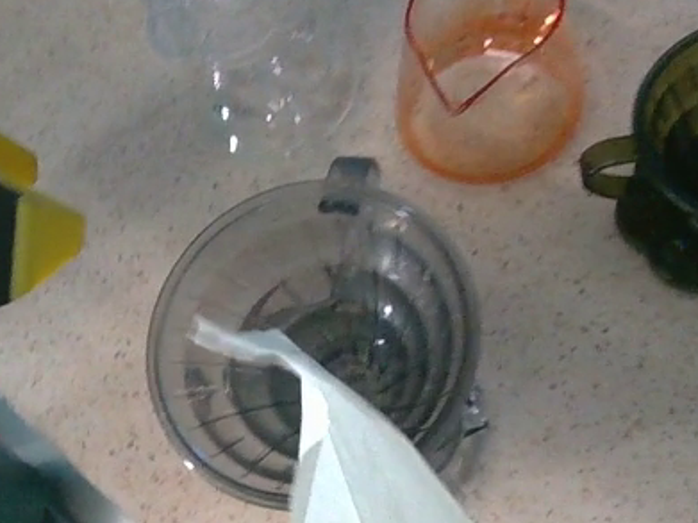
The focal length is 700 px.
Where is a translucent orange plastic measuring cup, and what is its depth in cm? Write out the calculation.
Location: (491, 81)
Edge pixels: (401, 73), (572, 37)
Apparent size = sqrt((572 - 401)**2 + (73 - 37)**2) = 175 px
True size ~ 10.2 cm
Depth = focal length * true size / apparent size = 700 * 10.2 / 175 = 40.8 cm
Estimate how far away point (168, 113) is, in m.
0.48
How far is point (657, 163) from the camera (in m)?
0.29
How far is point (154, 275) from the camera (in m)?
0.44
